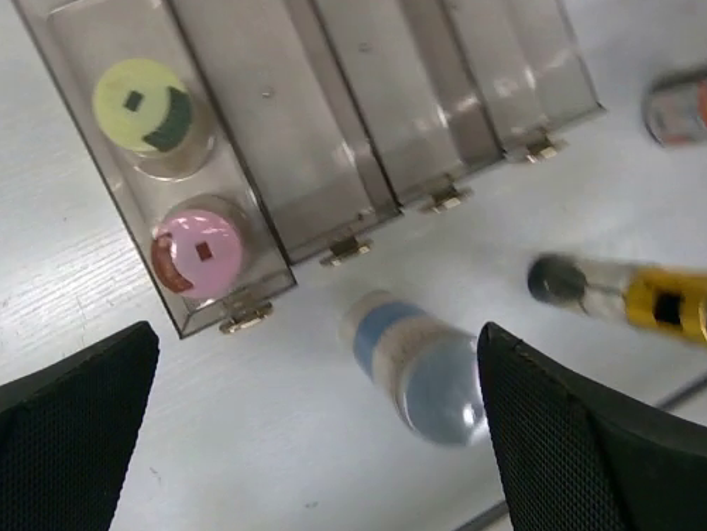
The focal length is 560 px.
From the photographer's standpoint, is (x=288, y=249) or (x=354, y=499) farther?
(x=354, y=499)

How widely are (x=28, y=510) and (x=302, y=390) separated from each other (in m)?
0.334

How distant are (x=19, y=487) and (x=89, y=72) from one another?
34.8cm

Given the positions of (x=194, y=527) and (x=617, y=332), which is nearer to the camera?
(x=194, y=527)

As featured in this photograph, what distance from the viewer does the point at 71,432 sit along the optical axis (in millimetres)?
100

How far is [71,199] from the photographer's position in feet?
1.208

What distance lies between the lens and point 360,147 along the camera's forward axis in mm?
410

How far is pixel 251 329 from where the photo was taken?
0.403 meters

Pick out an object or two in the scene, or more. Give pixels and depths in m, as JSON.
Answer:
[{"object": "pink-capped bottle", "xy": [202, 253], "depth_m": 0.284}, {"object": "yellow-cap bottle", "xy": [146, 105], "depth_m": 0.272}]

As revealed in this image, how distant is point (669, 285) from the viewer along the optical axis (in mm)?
310

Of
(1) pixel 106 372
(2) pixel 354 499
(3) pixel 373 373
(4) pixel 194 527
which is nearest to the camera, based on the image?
(1) pixel 106 372

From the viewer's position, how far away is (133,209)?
0.378m

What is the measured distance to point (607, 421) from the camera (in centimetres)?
8.2

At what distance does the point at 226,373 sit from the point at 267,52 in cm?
23.1

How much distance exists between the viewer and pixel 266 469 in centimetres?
41.4

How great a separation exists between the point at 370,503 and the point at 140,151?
317mm

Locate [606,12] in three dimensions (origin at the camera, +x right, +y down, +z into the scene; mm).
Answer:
(201, -202, 445)

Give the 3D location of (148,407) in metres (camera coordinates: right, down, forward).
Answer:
(-0.147, 0.102, 0.391)
